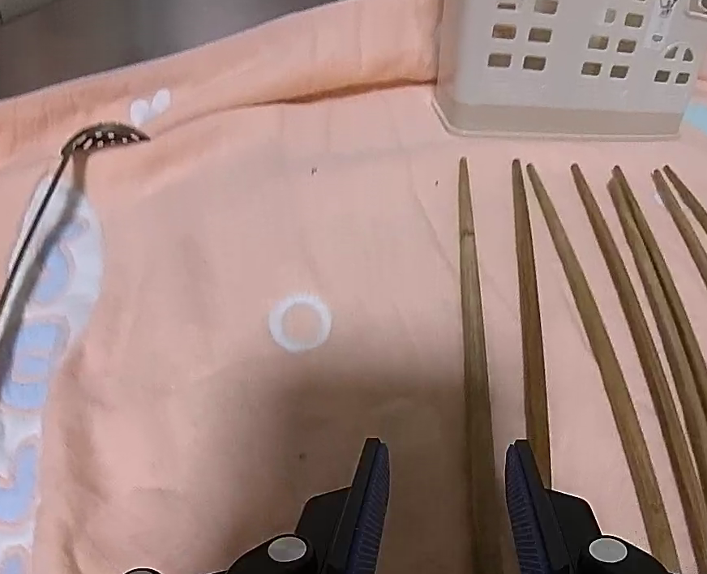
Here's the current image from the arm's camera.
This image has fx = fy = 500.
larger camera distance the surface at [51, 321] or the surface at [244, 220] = The surface at [244, 220].
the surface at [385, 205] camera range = 25.2 cm.
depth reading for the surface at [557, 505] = 8.4 cm.
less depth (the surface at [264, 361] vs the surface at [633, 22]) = The surface at [264, 361].
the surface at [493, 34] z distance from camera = 25.8 cm.
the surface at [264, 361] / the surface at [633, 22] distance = 28.6 cm.
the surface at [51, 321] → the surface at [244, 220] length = 11.1 cm.
